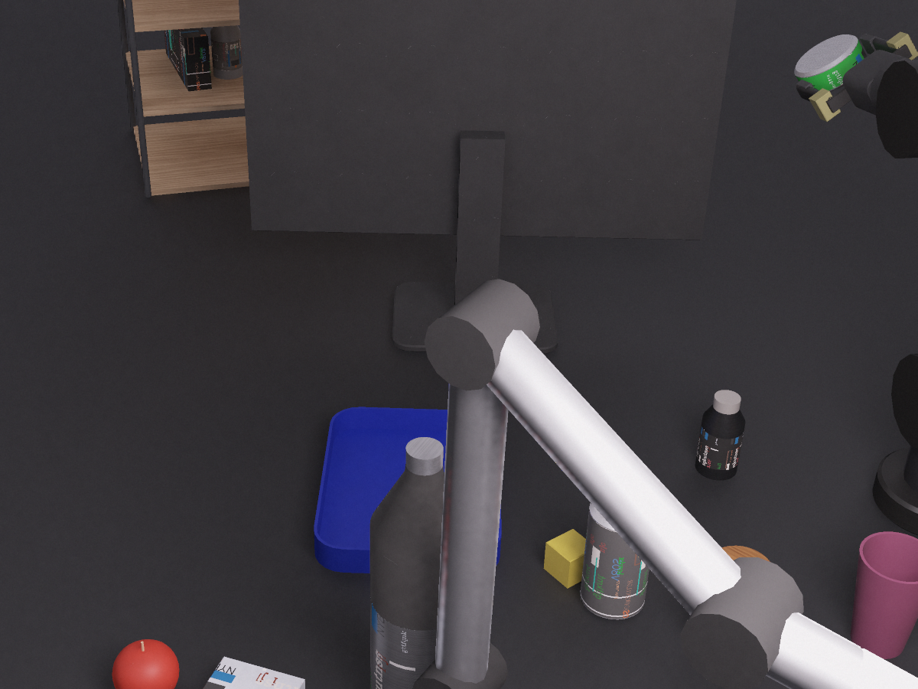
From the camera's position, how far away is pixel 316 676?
1285mm

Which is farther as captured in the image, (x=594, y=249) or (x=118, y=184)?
(x=118, y=184)

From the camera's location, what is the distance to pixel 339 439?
5.247 ft

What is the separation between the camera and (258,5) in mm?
1600

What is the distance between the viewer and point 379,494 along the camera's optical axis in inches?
59.58

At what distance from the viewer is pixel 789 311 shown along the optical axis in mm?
1889

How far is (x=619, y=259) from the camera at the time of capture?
2001mm

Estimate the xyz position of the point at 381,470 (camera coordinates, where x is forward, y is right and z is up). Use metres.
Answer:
(1.551, -0.089, -0.144)

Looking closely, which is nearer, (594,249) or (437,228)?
(437,228)

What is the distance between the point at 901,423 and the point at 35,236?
4.114 feet

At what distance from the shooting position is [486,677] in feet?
3.579

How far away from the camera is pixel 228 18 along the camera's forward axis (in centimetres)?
202.3

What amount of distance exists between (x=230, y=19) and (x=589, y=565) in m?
1.086

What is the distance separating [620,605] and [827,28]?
1.921 m

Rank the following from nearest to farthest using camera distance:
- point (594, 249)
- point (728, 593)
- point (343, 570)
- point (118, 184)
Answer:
point (728, 593) < point (343, 570) < point (594, 249) < point (118, 184)

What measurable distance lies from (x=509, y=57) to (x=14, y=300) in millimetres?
757

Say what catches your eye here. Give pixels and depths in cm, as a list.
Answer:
- can (830, 62): 164.7 cm

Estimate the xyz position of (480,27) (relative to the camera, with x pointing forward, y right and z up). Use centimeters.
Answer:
(161.8, 2.5, 38.0)
